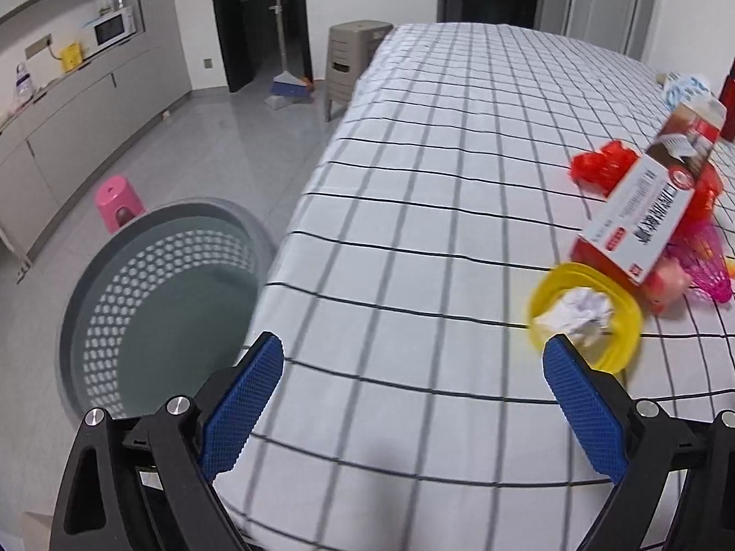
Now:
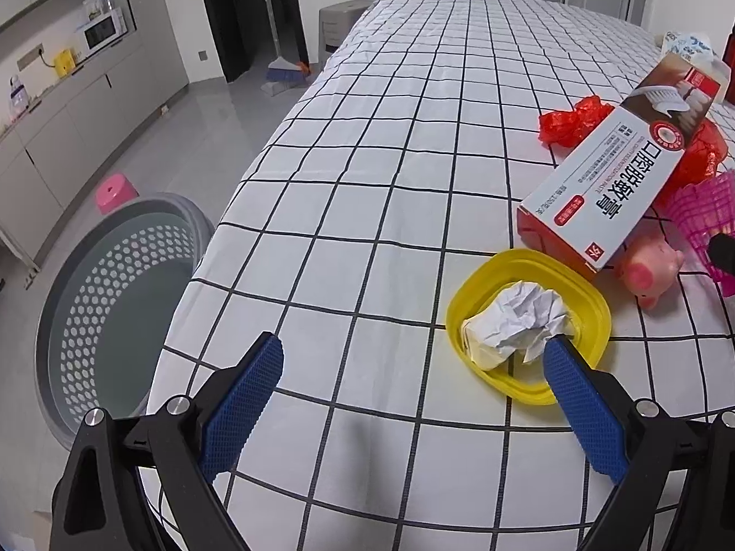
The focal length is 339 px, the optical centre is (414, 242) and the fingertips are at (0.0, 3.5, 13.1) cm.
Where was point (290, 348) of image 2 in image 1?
[391, 345]
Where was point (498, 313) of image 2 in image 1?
[565, 310]
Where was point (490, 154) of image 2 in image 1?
[531, 186]
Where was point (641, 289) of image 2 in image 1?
[656, 297]
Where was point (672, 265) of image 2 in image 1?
[681, 281]
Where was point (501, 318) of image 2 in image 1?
[569, 313]
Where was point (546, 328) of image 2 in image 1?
[600, 321]
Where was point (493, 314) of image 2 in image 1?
[561, 311]
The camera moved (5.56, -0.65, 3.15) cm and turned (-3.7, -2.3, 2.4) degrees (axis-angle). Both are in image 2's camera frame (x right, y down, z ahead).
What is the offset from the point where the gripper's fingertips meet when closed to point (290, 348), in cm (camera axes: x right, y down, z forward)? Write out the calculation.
Same point in image 1: (391, 345)
Lens distortion: too large to triangulate
Estimated depth ≈ 15.5 cm
Right of the camera ≈ -6.2 cm
Down from the camera ≈ 5.3 cm
Offset = (right, down, depth) - fingertips = (-6.2, 5.3, 15.5) - (0.0, 3.5, 13.1) = (-6.2, 1.8, 2.4) cm
If I closed now, would that point be between the fingertips? no
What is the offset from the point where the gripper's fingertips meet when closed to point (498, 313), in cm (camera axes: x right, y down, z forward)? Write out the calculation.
Same point in image 1: (565, 310)
Lens distortion: too large to triangulate
Estimated depth ≈ 14.0 cm
Right of the camera ≈ 3.6 cm
Down from the camera ≈ 3.1 cm
Offset = (right, down, depth) - fingertips = (3.6, 3.1, 14.0) - (0.0, 3.5, 13.1) = (3.6, -0.4, 0.9) cm
If I closed now, would that point be between the fingertips? maybe
